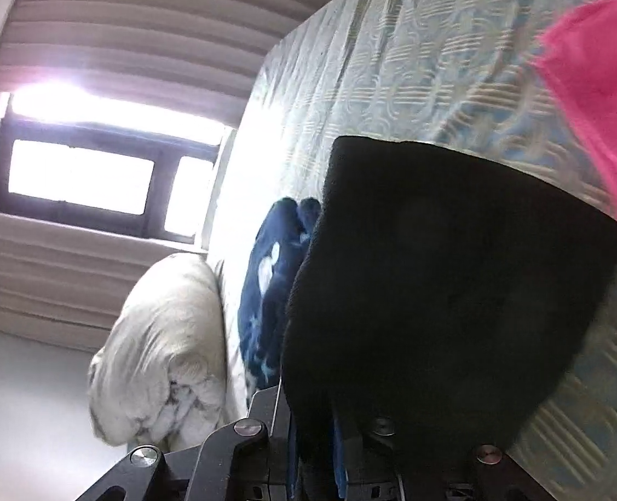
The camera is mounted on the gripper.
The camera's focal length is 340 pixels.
The camera sees pixel (174, 122) at a depth of 2.1 m.
The camera sees the bed at pixel (385, 73) at a depth of 0.4 m.
Pixel (183, 250) is at a depth of 2.2 m.
Seen from the camera, pixel (303, 2) lies at a depth of 1.8 m.
The offset in depth of pixel (144, 169) relative to pixel (505, 49) is 2.0 m.
Pixel (171, 210) appears at a camera distance of 2.4 m.
